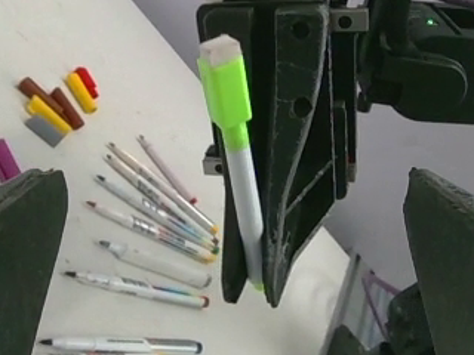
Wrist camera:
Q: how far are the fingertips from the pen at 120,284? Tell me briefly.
29.2 centimeters from the fingertips.
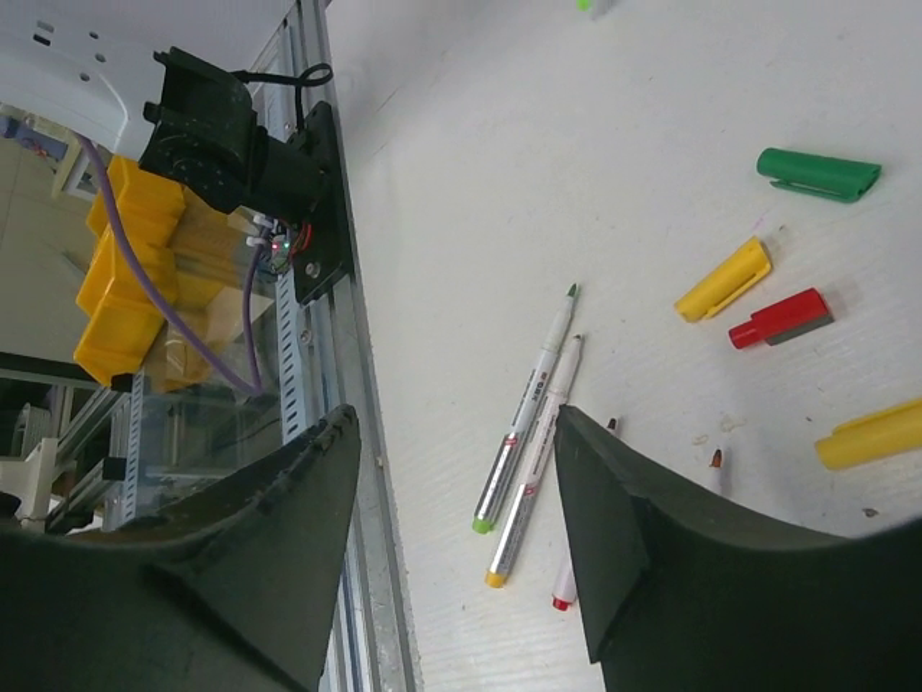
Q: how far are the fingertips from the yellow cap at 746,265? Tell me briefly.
14.4 centimeters from the fingertips.
